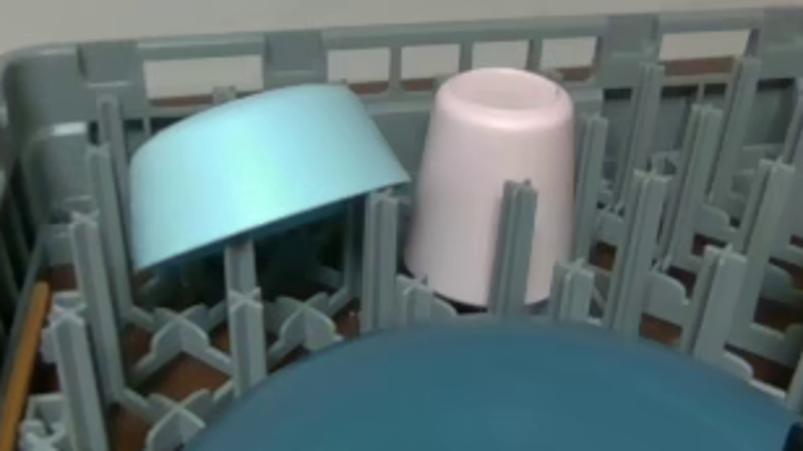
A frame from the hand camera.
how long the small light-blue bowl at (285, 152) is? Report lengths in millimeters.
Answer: 97 mm
